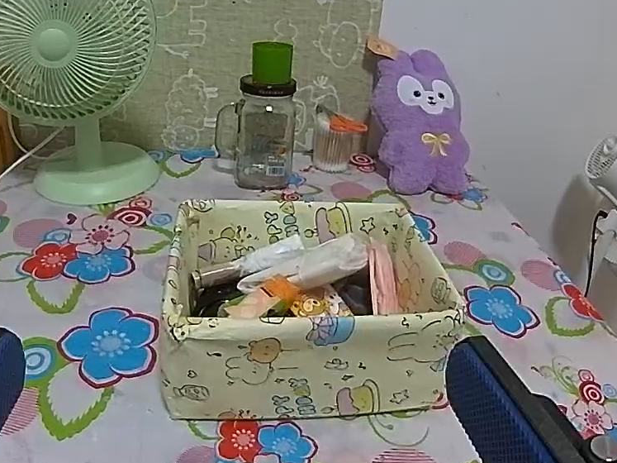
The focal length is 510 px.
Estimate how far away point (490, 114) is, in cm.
79.9
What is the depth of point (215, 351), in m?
0.30
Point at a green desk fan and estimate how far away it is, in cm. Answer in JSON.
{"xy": [63, 64], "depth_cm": 50.7}
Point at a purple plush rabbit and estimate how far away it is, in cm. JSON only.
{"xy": [422, 126], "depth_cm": 67.0}
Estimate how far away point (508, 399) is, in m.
0.08
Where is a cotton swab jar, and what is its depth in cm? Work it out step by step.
Position in the image: (335, 145)
Edges: (313, 135), (360, 151)
Size in pixels = √((360 - 313)² + (151 - 135)²) = 50 px
Real size ≈ 7.6 cm
Distance from the camera = focal length × real size / size in pixels = 510 × 7.6 / 50 = 77.5 cm
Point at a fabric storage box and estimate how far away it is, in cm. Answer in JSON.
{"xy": [310, 366], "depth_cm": 31.0}
